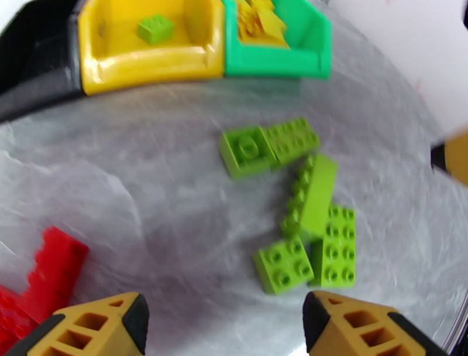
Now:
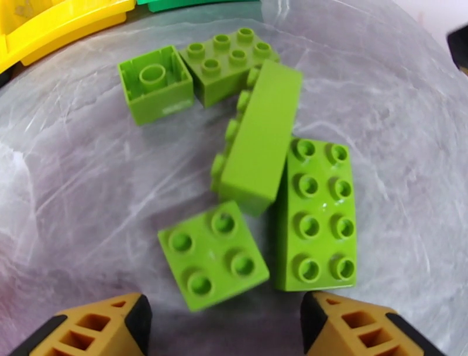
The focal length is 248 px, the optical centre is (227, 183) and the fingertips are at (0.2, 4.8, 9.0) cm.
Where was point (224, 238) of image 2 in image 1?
[295, 255]
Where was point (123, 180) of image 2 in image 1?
[221, 215]
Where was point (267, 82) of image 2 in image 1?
[320, 169]
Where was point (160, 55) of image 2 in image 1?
[252, 134]
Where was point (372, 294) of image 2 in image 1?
[361, 294]
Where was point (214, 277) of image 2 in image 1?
[291, 275]
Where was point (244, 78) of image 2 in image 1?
[302, 159]
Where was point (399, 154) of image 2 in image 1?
[383, 210]
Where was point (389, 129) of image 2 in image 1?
[378, 193]
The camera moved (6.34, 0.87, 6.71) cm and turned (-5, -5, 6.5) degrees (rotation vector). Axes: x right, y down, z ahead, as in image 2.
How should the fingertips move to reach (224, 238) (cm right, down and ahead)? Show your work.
Same point in image 1: (295, 255)
Lens distortion: too large to triangulate
Depth ≈ 8.4 cm
Right of the camera = (x − centre x) × depth ÷ focal length = (224 − 227) × 8.4 ÷ 248 = -0.1 cm
Down from the camera = (y − centre y) × depth ÷ focal length = (238 − 183) × 8.4 ÷ 248 = 1.9 cm
Offset = (right, down, depth) − fingertips = (-0.1, 1.9, 8.4) − (0.2, 4.8, 9.0) = (-0.3, -2.9, -0.6) cm
Would closing now pinch that exact spot? no
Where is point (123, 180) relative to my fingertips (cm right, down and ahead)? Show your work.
Same point in image 1: (221, 215)
Lens distortion: small
With the camera's turn undone = (221, 215) rotated by (5, 5, -6.5) degrees = (245, 193)
Parallax in x = 245 − 123 = 122 px
Pixels from centre = 245 − 227 = 18 px
Depth = (focal length × move right − pixels from centre × move ahead) ÷ parallax = (248 × 6.34 − 18 × 6.71) ÷ 122 = (1572.32 − 120.78) ÷ 122 = 1451.54 ÷ 122 = 11.9 cm
Right of the camera ≈ -5.3 cm
Down from the camera ≈ -0.2 cm
Offset = (right, down, depth) − fingertips = (-5.3, -0.2, 11.9) − (0.2, 4.8, 9.0) = (-5.5, -5.0, 2.9) cm
Would closing now pinch that exact spot? no
